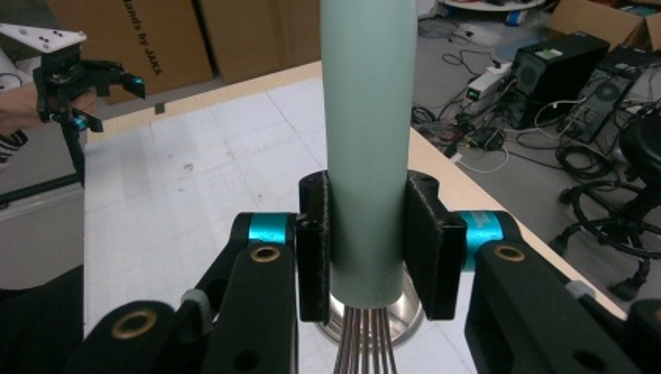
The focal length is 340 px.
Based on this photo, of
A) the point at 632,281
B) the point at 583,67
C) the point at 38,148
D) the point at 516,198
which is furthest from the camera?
the point at 38,148

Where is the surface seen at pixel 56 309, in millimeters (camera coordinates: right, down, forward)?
(-427, 192, 526)

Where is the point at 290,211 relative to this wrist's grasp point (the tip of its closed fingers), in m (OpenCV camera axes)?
(-0.069, 0.031, 0.405)

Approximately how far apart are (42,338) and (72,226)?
1047 mm

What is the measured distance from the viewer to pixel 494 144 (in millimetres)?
1564

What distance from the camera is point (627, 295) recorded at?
1.056 meters

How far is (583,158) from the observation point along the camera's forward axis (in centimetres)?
148.7

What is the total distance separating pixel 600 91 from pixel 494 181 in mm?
561

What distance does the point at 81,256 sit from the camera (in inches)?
49.16

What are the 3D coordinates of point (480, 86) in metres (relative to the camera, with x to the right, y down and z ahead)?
(0.735, -0.488, 1.646)

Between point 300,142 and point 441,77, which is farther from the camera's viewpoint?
point 441,77

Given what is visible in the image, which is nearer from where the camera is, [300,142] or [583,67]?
[300,142]

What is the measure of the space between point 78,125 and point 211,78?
1.825 metres

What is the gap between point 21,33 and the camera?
0.449m

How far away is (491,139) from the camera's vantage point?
5.097ft

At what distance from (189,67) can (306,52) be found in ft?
2.368

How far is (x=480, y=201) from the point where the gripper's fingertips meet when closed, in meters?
0.471

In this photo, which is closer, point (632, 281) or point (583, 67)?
point (632, 281)

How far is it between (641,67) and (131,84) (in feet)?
5.810

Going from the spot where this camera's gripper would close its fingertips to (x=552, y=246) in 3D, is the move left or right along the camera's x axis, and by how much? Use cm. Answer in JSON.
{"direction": "right", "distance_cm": 76.7}

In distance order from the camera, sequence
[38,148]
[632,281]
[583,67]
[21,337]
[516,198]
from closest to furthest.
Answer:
[21,337] → [632,281] → [516,198] → [583,67] → [38,148]

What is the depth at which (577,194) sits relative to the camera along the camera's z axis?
3.820ft

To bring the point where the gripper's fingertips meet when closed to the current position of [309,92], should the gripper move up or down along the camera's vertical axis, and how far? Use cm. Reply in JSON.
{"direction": "up", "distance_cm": 21.5}

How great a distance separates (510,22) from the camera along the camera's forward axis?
2434 millimetres

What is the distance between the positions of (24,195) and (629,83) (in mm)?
2525

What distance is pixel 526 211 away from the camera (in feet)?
4.335

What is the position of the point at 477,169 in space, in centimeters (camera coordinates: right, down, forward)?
(65.0, -7.7, 148.9)
